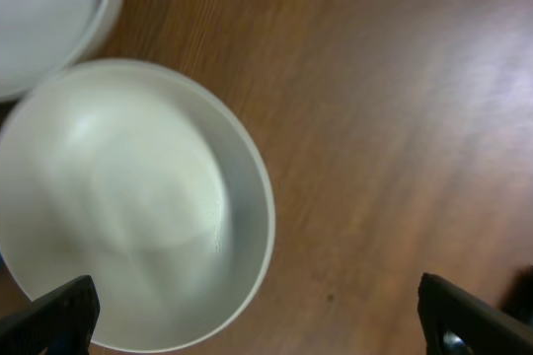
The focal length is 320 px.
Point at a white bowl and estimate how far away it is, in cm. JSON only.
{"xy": [131, 198], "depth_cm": 26.4}
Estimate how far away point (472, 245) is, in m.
0.24
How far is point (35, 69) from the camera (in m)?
0.26
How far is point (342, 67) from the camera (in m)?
0.23
